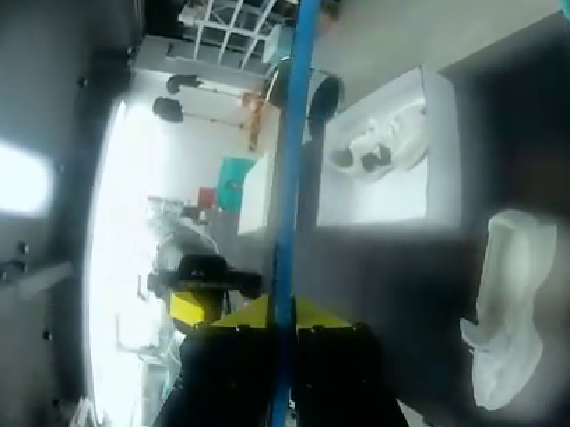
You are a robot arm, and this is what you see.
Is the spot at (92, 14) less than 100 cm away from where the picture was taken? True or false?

False.

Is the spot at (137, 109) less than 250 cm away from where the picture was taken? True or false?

False.

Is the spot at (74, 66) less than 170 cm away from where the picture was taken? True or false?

False.

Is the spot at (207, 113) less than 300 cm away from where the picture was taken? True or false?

False.

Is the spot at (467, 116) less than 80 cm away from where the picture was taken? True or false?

True.

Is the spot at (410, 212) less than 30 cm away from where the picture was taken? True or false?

False.

